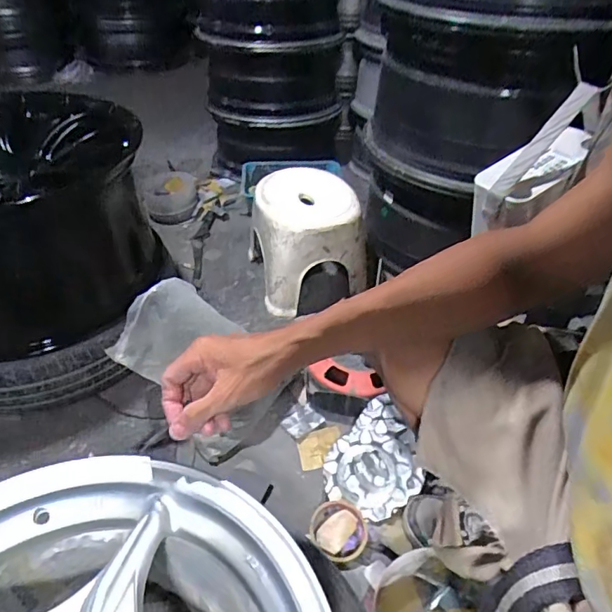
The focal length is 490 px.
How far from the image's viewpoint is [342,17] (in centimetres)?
151.0

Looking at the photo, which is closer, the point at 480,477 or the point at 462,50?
the point at 480,477

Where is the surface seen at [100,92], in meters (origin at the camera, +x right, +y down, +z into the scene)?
(-0.870, -0.906, 2.087)

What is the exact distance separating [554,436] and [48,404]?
809 mm

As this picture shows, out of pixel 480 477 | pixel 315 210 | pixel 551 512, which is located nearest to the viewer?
pixel 551 512

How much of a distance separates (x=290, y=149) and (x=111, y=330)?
2.908 ft

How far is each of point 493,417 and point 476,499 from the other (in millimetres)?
91

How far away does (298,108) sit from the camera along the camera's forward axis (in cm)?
139.7

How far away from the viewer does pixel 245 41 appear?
115.2 centimetres

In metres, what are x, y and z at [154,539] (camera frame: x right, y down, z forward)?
(-0.134, 0.207, 0.436)

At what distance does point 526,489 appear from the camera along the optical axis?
0.471 metres

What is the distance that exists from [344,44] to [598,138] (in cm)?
106.3

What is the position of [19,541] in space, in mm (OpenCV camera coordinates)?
(-264, 217, 453)

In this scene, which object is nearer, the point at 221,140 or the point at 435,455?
the point at 435,455

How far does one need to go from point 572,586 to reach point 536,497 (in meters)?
0.098

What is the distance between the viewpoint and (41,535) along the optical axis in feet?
1.515

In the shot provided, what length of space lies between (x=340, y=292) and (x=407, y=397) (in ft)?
2.402

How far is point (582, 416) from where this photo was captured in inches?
13.74

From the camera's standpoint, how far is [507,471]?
0.485m

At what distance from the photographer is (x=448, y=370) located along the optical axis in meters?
0.503

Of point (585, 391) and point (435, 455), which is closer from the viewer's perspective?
point (585, 391)

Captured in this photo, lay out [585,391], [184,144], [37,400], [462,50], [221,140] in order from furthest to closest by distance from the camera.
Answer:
1. [184,144]
2. [221,140]
3. [37,400]
4. [462,50]
5. [585,391]

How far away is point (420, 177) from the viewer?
912 millimetres
